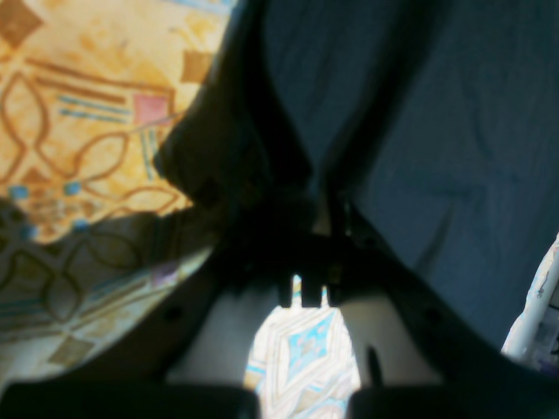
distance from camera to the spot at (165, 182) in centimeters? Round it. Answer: about 9 cm
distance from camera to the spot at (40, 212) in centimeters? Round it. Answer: about 8 cm
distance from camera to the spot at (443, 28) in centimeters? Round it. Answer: about 14 cm
